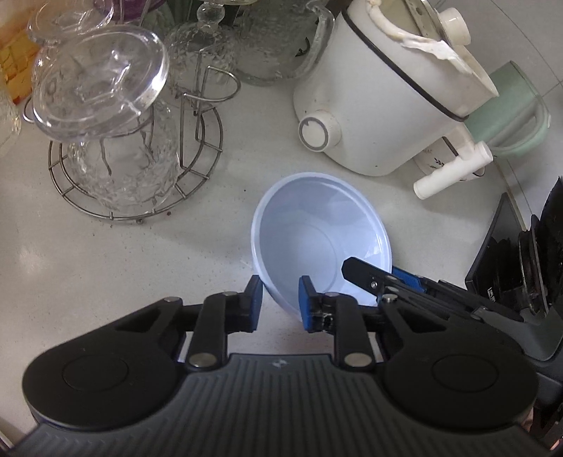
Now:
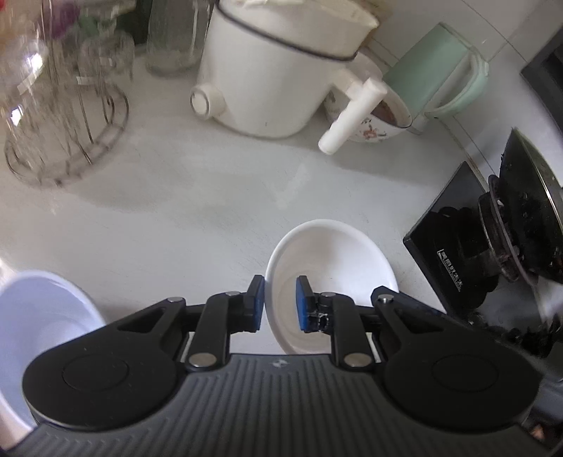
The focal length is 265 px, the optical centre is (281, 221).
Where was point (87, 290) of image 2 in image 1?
hidden
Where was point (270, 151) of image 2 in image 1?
[371, 191]
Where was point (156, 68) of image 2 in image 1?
[244, 72]
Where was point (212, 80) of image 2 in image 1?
[330, 109]
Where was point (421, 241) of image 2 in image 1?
[477, 281]
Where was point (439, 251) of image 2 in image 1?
[488, 290]
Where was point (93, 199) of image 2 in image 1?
[194, 244]
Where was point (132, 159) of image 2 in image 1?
[237, 194]
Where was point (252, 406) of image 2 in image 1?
on the gripper
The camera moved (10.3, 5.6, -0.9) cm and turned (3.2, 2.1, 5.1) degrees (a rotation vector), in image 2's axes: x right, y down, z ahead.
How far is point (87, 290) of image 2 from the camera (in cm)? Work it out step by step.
Same point in image 1: hidden, so can't triangulate
Depth: about 16.7 cm
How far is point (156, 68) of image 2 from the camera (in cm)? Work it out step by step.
Same point in image 1: (244, 72)
Lens distortion: too large to triangulate
Depth: about 28.7 cm
